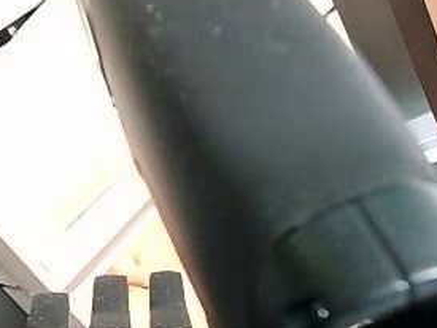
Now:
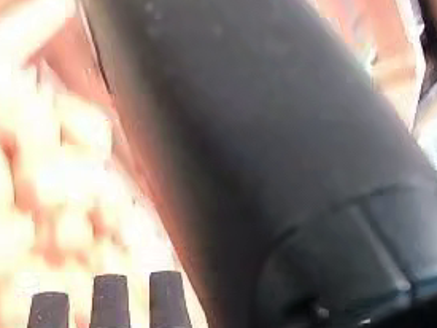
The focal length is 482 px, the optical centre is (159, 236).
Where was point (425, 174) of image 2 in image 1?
on the gripper
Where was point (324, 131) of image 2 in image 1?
on the gripper
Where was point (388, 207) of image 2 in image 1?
on the gripper
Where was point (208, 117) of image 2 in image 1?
on the gripper
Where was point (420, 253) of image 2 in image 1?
on the gripper
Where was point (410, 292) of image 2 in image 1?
on the gripper
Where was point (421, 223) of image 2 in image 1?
on the gripper
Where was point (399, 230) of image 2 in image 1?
on the gripper
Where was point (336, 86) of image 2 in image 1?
on the gripper
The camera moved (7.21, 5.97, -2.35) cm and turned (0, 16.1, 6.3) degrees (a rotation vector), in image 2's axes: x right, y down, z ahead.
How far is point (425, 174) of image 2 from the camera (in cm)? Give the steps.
Match in image 1: it moves with the camera, so can't triangulate
Estimated depth ~ 5.7 cm
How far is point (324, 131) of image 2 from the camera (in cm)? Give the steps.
Match in image 1: it moves with the camera, so can't triangulate
Estimated depth ~ 5.9 cm
